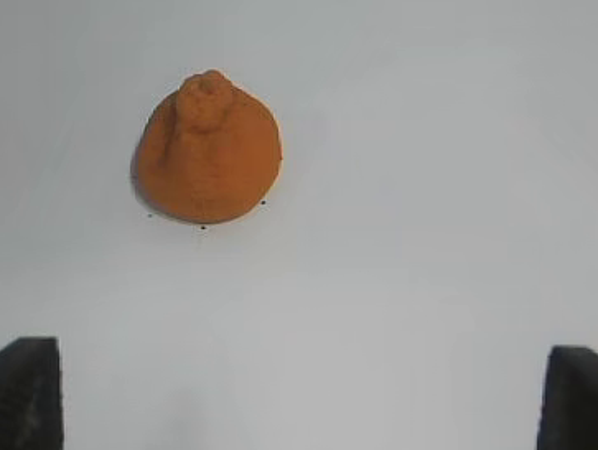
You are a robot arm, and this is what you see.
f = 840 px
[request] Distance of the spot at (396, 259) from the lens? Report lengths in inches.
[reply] roughly 17.8 in
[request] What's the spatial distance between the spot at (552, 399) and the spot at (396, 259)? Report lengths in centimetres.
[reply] roughly 33.5 cm
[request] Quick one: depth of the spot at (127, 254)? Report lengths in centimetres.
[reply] roughly 46.2 cm
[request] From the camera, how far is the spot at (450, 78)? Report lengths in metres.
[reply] roughly 0.551 m
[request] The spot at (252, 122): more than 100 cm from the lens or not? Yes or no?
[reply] no
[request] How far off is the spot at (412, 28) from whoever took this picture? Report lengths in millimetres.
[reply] roughly 591 mm
